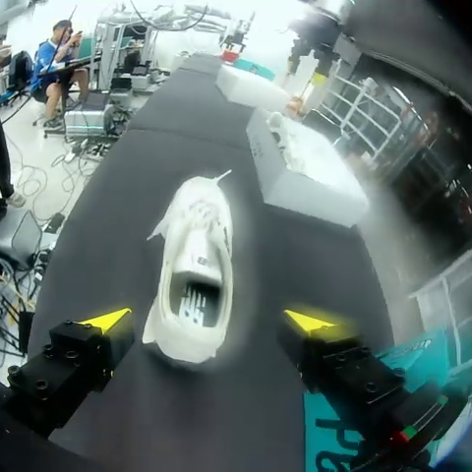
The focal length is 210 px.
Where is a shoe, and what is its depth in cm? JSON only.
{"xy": [191, 310], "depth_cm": 18.1}
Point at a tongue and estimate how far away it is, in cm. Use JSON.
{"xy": [198, 265], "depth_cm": 20.9}
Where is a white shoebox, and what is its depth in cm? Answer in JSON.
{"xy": [243, 88], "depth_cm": 79.8}
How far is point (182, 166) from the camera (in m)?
0.44
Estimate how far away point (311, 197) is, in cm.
40.7
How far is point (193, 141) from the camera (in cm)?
51.5
